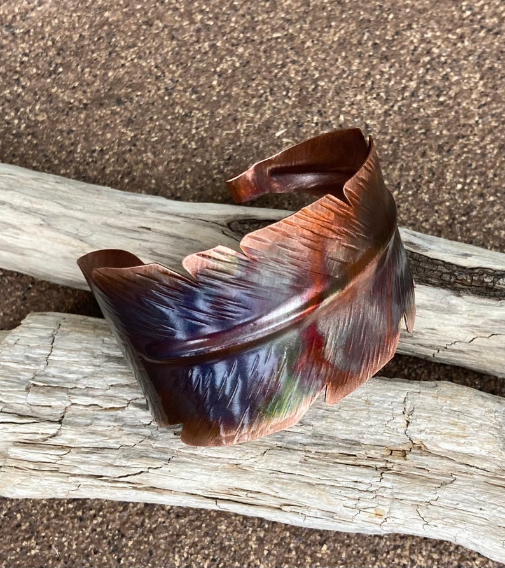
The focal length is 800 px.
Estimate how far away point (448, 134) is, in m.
0.20
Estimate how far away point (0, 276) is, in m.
0.20
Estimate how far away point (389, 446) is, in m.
0.18
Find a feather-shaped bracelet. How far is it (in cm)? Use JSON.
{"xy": [269, 300], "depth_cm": 15.0}
